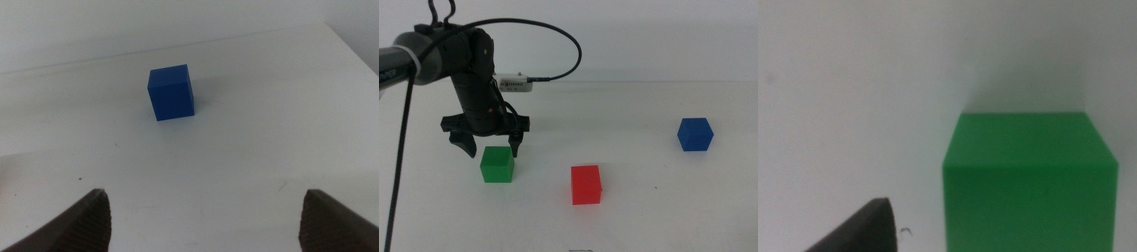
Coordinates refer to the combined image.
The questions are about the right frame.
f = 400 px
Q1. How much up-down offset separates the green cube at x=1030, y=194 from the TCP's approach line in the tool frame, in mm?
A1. 10mm up

